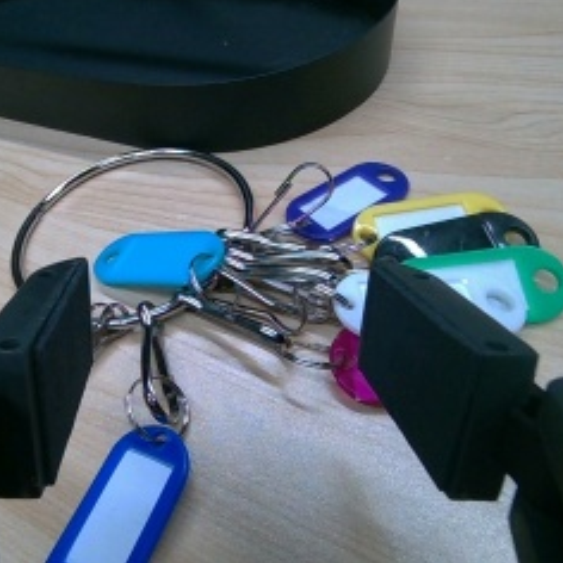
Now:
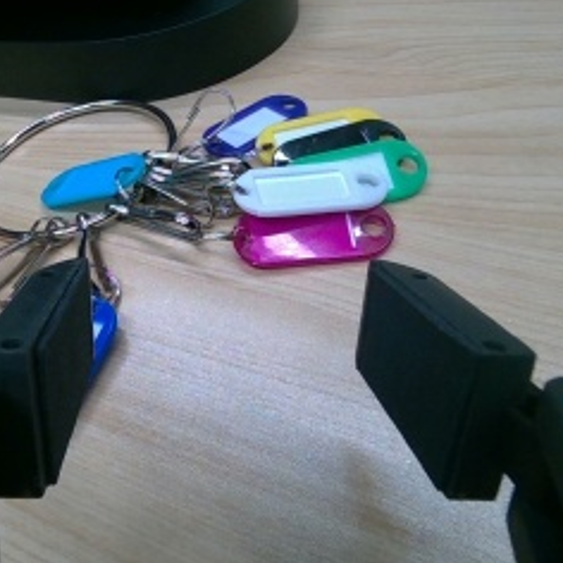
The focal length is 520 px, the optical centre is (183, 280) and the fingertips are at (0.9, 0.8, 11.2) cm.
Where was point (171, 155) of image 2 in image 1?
[251, 236]
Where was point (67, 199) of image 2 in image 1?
[127, 277]
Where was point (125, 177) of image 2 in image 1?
[200, 266]
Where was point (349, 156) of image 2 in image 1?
[472, 261]
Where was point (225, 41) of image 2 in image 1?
[308, 92]
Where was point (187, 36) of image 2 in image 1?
[271, 86]
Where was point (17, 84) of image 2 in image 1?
[69, 117]
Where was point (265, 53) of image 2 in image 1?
[353, 105]
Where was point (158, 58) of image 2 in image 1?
[235, 108]
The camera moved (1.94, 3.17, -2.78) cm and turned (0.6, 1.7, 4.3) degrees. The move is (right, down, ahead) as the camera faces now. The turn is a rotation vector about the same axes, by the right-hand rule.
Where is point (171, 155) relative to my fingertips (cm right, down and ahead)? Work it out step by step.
In image 1: (251, 236)
Lens distortion: small
With the camera's turn undone = (251, 236) rotated by (-0.6, -1.7, -4.3) degrees = (232, 237)
Disparity in y = 237 - 155 = 82 px
Pixels from centre = 237 - 280 = -43 px
Depth = (focal length · move down - pixels from centre · move ahead) / disparity = (520 · 3.17 - (-43) · (-2.78)) / 82 = (1648.4 - 119.54) / 82 = 1528.86 / 82 = 18.6 cm
Right of the camera = (x - centre x) · depth / focal length = (171 - 183) · 18.6 / 520 = -0.4 cm
Down from the camera = (y - centre y) · depth / focal length = (155 - 280) · 18.6 / 520 = -4.5 cm
From the fingertips = (right, down, depth) - fingertips = (-0.4, -4.5, 18.6) - (0.9, 0.8, 11.2) = (-1.3, -5.3, 7.4) cm
Is that point where the fingertips would close? no
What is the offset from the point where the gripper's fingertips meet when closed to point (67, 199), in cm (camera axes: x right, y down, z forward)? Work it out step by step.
In image 1: (127, 277)
Lens distortion: small
With the camera's turn undone = (127, 277) rotated by (-0.6, -1.7, -4.3) degrees = (111, 287)
Disparity in y = 287 - 199 = 88 px
Pixels from centre = 287 - 280 = 7 px
Depth = (focal length · move down - pixels from centre · move ahead) / disparity = (520 · 3.17 - 7 · (-2.78)) / 88 = (1648.4 - (-19.46)) / 88 = 1667.86 / 88 = 19.0 cm
Right of the camera = (x - centre x) · depth / focal length = (67 - 183) · 19.0 / 520 = -4.2 cm
Down from the camera = (y - centre y) · depth / focal length = (199 - 280) · 19.0 / 520 = -3.0 cm
From the fingertips = (right, down, depth) - fingertips = (-4.2, -3.0, 19.0) - (0.9, 0.8, 11.2) = (-5.1, -3.8, 7.8) cm
Is that point where the fingertips would close? no
